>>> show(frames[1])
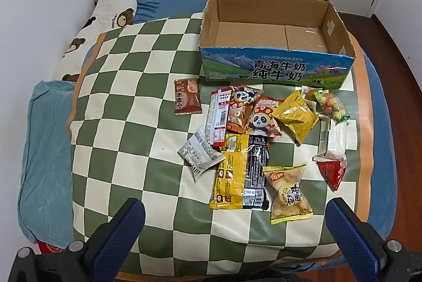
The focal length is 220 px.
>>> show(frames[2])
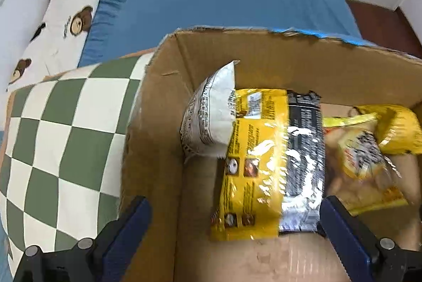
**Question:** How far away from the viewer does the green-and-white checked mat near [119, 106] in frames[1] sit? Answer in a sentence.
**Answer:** The depth is 485 mm.

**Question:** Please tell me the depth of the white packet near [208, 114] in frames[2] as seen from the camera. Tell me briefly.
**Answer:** Approximately 183 mm.

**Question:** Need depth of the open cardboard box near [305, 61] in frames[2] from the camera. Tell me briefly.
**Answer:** Somewhere near 187 mm.

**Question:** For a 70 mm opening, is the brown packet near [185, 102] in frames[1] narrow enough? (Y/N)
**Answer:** Y

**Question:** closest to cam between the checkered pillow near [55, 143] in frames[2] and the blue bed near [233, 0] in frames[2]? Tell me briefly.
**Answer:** Looks like the checkered pillow.

